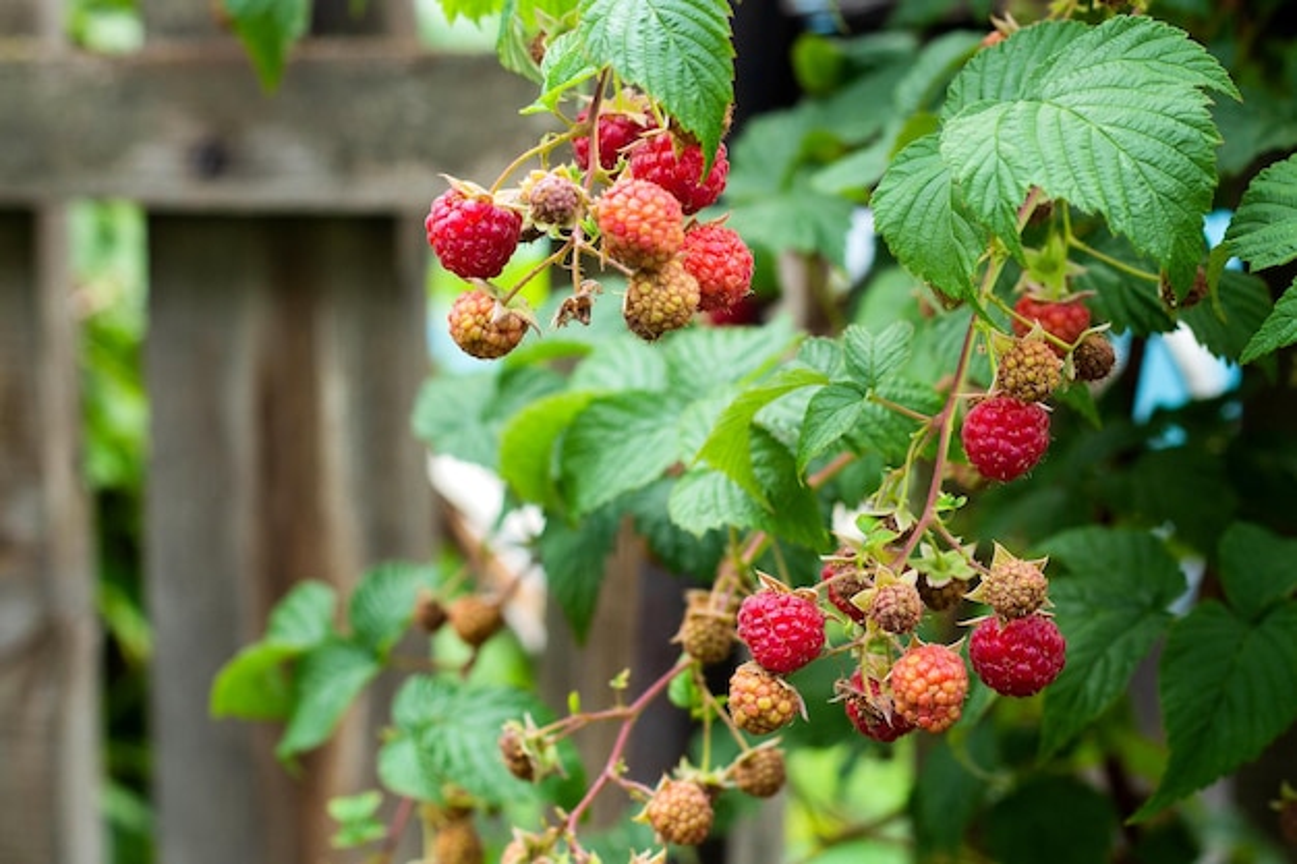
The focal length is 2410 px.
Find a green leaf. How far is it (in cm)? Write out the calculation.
Position in the image: (1092, 131)
Edges: (949, 110), (1215, 150)
Apparent span = √((1215 - 949)² + (150 - 110)²) = 269 px
Physical span ≈ 5.5 cm
Depth = focal length × physical span / apparent span = 2410 × 5.5 / 269 = 49.3 cm
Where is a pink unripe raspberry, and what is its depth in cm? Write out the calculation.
Position in the image: (929, 686)
Edges: (923, 645), (935, 730)
Apparent span = √((935 - 923)² + (730 - 645)²) = 86 px
Physical span ≈ 1.7 cm
Depth = focal length × physical span / apparent span = 2410 × 1.7 / 86 = 47.6 cm
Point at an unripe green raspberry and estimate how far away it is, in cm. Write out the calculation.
Position in the image: (659, 301)
Edges: (628, 326), (688, 274)
Apparent span = √((688 - 628)² + (326 - 274)²) = 79 px
Physical span ≈ 1.5 cm
Depth = focal length × physical span / apparent span = 2410 × 1.5 / 79 = 45.8 cm
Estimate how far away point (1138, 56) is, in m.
0.504
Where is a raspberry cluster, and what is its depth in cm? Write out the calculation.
Position in the image: (599, 226)
Edges: (438, 260), (719, 197)
Apparent span = √((719 - 438)² + (260 - 197)²) = 288 px
Physical span ≈ 5.7 cm
Depth = focal length × physical span / apparent span = 2410 × 5.7 / 288 = 47.7 cm
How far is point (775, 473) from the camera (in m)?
0.569
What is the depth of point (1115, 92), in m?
0.500
